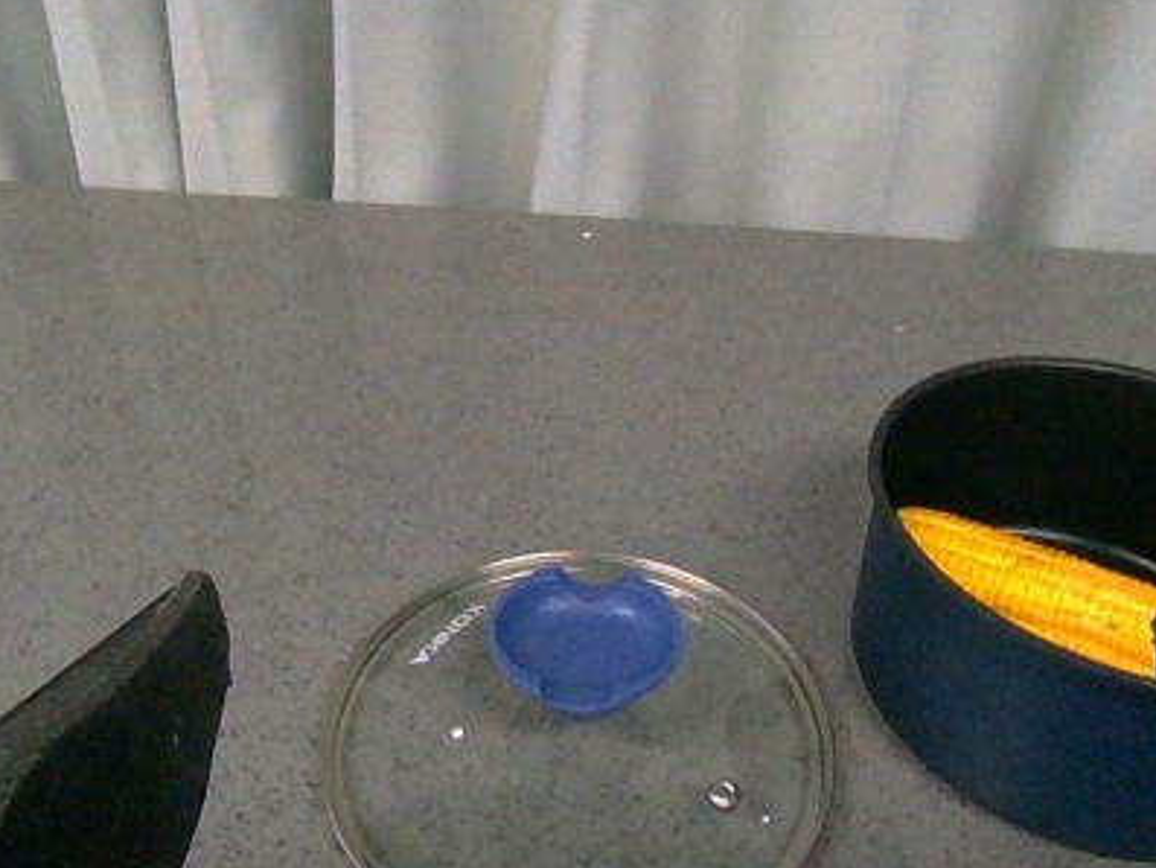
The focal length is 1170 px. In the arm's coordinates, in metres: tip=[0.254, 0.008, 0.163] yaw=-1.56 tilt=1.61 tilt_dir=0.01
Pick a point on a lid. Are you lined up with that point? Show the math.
Lid: pixel (580, 755)
Spot straight below the gripper: below the picture
Error right in the picture: about 0.000 m
Error up in the picture: about 0.203 m
Picture right, in the arm's axes = (cos(yaw), sin(yaw)) = (cos(-1.56), sin(-1.56)) = (0.011, -1.000)
Picture up, in the arm's axes = (-sin(yaw), cos(yaw)) = (1.000, 0.011)
Move = error right * picture right + error up * picture up = 0.000 * (0.011, -1.000) + 0.203 * (1.000, 0.011) = (0.203, 0.002) m
Target = tip + move = (0.254, 0.008) + (0.203, 0.002) = (0.457, 0.010) m
Length of the move = sqrt(0.203^2 + 0.002^2) = 0.203 m
Lined up (within 0.02 m)? 0.203 >= 0.02, so no
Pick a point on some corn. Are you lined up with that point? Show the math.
Corn: pixel (1058, 595)
Spot straight below the gripper: below the picture
Error right in the picture: about 0.149 m
Error up in the picture: about 0.212 m
Picture right, in the arm's axes = (cos(yaw), sin(yaw)) = (cos(-1.56), sin(-1.56)) = (0.011, -1.000)
Picture up, in the arm's axes = (-sin(yaw), cos(yaw)) = (1.000, 0.011)
Move = error right * picture right + error up * picture up = 0.149 * (0.011, -1.000) + 0.212 * (1.000, 0.011) = (0.214, -0.147) m
Target = tip + move = (0.254, 0.008) + (0.214, -0.147) = (0.468, -0.139) m
Length of the move = sqrt(0.214^2 + (-0.147)^2) = 0.260 m
Lined up (within 0.02 m)? 0.260 >= 0.02, so no
